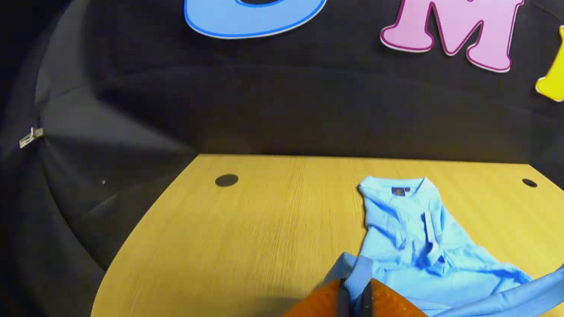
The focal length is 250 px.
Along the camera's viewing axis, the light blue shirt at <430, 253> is 9.7 inches out.
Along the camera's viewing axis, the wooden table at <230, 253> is 13.7 inches out.
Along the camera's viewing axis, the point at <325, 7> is 14.8 inches out.
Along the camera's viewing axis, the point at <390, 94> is 18.2 inches out.
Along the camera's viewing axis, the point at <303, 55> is 17.4 inches out.
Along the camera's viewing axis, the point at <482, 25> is 12.3 inches out.
